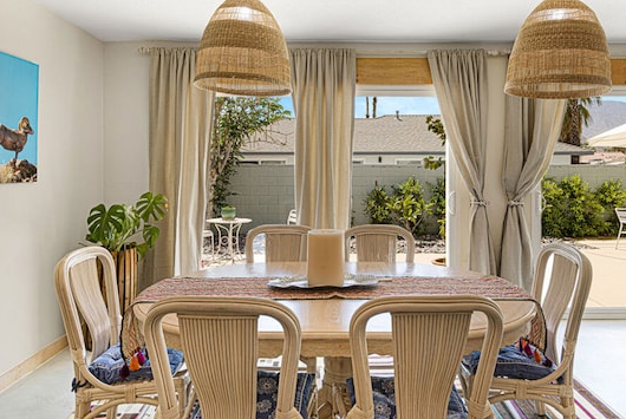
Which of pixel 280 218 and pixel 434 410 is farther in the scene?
pixel 280 218

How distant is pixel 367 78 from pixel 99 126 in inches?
90.8

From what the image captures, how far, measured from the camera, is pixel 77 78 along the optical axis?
4023 mm

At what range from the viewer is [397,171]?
184 inches

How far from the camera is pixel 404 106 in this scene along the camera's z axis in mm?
4558

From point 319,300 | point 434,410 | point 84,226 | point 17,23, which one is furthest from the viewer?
point 84,226

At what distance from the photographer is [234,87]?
2641mm

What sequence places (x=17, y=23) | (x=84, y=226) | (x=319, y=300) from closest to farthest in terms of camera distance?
(x=319, y=300) → (x=17, y=23) → (x=84, y=226)

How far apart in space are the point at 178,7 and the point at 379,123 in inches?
75.2

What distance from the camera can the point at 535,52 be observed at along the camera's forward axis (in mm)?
2135

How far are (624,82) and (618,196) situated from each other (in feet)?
3.40

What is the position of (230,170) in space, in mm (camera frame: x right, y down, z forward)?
(-727, -348, 4611)

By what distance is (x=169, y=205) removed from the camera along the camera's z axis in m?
4.34

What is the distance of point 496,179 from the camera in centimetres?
443

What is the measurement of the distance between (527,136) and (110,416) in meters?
3.70

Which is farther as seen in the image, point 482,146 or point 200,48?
point 482,146

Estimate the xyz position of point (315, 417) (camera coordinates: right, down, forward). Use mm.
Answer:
(12, 765, 1925)

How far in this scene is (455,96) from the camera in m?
4.30

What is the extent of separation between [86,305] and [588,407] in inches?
103

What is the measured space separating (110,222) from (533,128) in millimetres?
3474

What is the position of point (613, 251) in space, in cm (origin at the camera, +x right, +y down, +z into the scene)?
(279, 39, 472)

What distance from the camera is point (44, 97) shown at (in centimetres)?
359

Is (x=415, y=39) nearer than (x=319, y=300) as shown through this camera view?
No
